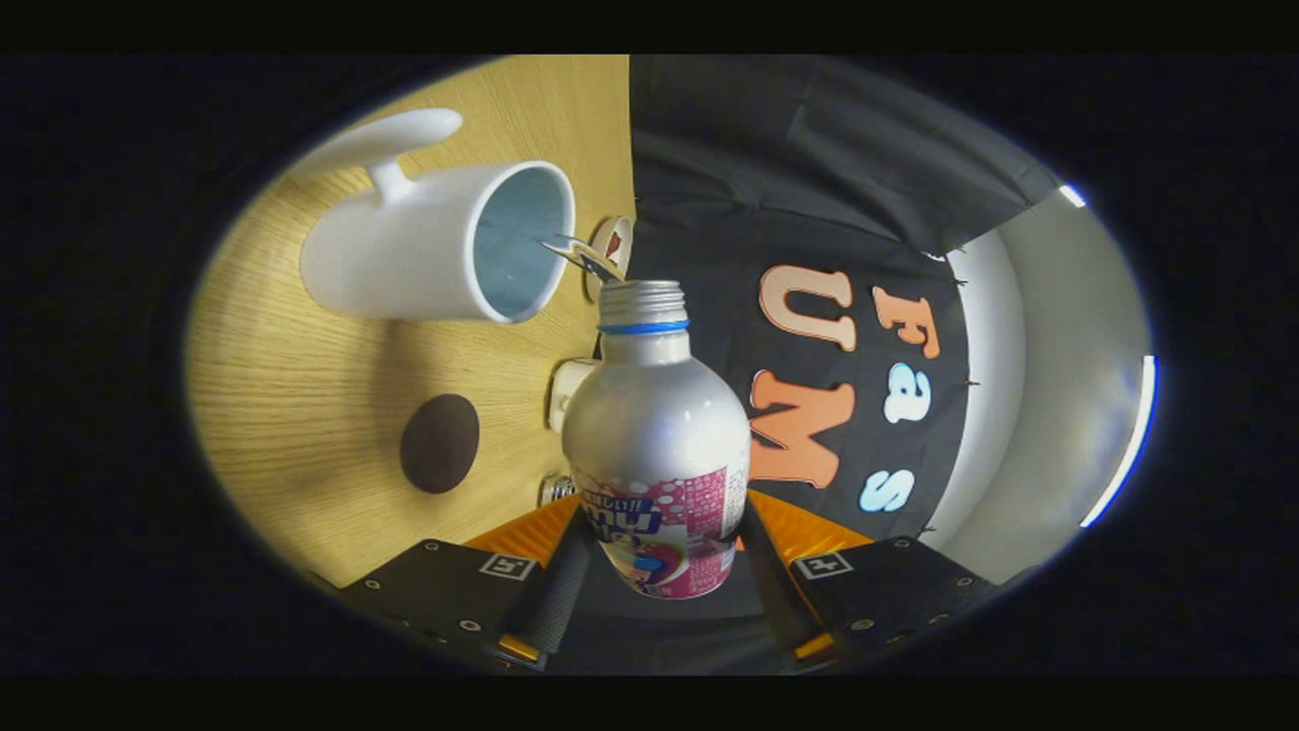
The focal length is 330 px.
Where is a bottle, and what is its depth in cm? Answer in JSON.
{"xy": [656, 422], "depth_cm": 9.4}
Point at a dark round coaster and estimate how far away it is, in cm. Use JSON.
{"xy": [439, 440], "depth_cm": 20.6}
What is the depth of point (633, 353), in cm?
10.1
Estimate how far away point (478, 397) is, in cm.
26.1
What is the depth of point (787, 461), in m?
0.804
